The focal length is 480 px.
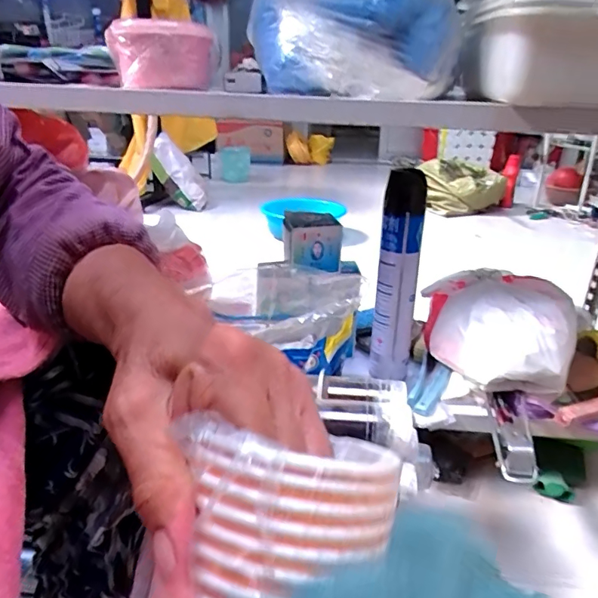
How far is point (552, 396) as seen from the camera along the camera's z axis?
729mm

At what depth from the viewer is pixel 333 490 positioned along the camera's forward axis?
161 millimetres

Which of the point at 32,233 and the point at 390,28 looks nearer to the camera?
the point at 32,233

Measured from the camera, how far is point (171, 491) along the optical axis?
0.551 ft

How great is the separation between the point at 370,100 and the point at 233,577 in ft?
1.82

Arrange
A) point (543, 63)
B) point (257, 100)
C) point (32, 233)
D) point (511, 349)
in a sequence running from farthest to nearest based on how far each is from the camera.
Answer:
point (511, 349) > point (257, 100) > point (543, 63) > point (32, 233)

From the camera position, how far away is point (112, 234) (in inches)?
11.27

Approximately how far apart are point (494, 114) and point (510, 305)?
0.30m

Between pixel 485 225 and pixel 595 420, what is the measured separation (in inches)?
81.82

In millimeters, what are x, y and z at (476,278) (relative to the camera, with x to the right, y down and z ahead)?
(305, -36, 834)

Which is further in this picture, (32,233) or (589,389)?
(589,389)

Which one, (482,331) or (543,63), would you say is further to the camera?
(482,331)

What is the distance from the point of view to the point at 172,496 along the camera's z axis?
0.548 ft

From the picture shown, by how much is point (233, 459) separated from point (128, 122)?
2.68 meters

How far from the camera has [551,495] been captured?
780 millimetres

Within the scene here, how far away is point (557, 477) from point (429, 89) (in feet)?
2.10

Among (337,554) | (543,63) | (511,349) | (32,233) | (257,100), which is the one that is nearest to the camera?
(337,554)

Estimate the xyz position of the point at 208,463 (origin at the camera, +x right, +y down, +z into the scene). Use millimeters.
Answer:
(-32, 58, 171)

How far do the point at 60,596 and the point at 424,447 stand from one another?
45.0 centimetres

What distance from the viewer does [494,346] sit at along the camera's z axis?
71.9 cm

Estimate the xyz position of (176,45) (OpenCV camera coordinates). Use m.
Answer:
(-0.155, -0.319, 0.609)

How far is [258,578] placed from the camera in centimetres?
15.6

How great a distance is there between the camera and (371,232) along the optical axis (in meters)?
2.36
